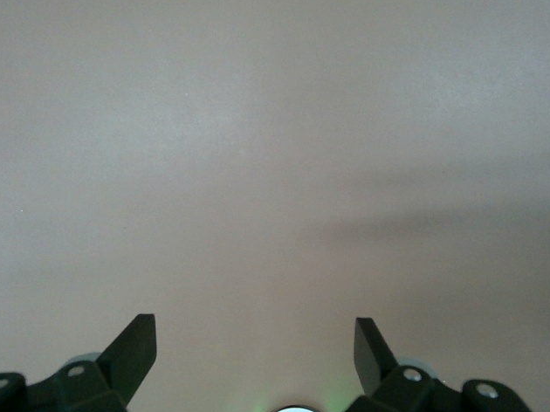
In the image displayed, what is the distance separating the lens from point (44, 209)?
0.622 meters

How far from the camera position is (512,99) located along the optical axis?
55.7 cm

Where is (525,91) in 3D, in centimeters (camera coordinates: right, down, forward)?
(41.4, -19.0, 55.4)

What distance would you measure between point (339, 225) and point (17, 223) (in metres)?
0.597

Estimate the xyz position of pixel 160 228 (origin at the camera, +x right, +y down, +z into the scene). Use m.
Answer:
(-0.210, 0.041, 0.619)

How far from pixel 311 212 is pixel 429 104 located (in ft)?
0.883

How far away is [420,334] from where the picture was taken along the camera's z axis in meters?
0.630

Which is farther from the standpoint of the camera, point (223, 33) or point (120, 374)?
point (223, 33)

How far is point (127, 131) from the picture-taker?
593 millimetres

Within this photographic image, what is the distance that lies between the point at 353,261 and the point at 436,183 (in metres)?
0.200

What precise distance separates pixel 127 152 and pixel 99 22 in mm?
217

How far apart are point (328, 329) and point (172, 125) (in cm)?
47.0

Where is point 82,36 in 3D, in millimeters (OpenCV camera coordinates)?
(-325, -286, 570)

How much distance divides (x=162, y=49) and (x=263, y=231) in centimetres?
35.5

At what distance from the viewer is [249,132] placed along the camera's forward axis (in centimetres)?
58.5

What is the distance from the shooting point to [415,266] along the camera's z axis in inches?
24.03

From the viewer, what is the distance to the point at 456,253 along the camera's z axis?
0.603 meters

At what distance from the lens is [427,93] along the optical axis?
1.843 ft

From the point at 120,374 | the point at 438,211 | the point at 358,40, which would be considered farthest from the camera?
the point at 438,211

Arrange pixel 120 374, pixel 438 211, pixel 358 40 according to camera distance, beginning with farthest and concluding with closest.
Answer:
pixel 438 211, pixel 358 40, pixel 120 374

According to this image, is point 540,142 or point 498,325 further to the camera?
point 498,325

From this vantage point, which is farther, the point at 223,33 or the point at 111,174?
the point at 111,174

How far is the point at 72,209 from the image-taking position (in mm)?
620
